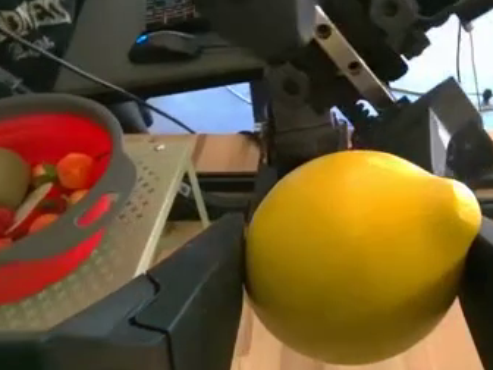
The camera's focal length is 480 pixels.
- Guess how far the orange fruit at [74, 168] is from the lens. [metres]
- 0.392 m
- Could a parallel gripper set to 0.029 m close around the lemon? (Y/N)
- N
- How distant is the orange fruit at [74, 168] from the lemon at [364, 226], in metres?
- 0.374 m
